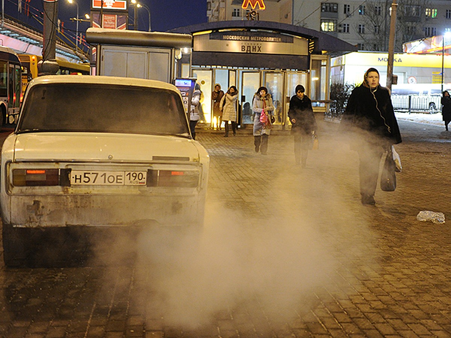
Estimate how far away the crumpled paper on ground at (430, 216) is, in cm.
800.0
